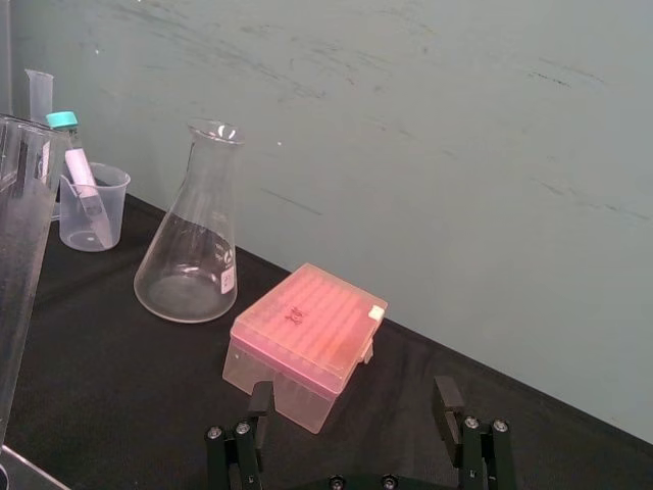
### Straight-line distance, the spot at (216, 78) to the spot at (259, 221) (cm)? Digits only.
25.4

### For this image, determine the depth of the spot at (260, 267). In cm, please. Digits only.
43.1

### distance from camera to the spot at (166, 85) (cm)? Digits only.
71.1

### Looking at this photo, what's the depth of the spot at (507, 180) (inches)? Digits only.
22.7

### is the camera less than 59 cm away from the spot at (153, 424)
yes

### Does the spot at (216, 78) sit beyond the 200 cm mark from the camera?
no

